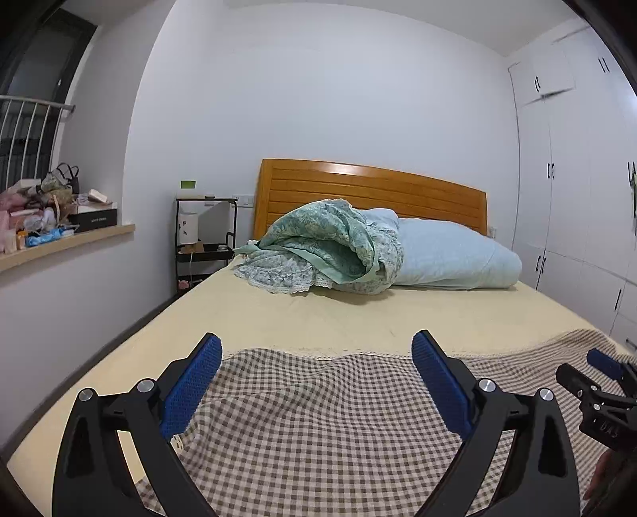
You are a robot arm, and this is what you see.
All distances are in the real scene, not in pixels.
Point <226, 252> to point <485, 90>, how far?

Around 249.4 centimetres

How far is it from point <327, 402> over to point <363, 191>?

Around 138.3 centimetres

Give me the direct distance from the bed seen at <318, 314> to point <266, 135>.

Around 132.7 centimetres

